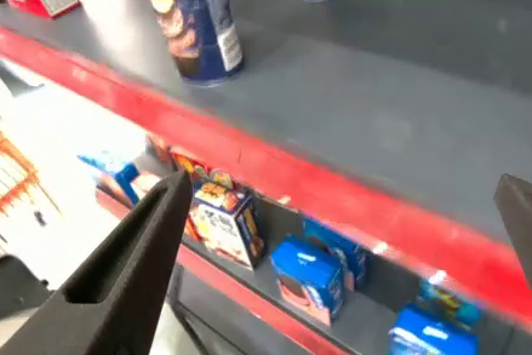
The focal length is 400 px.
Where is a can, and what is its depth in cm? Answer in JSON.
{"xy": [189, 1], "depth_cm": 30.0}
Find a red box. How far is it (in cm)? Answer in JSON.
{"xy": [55, 1], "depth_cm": 50.3}
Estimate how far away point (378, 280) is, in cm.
62.8
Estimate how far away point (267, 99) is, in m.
0.340
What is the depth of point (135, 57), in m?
0.420
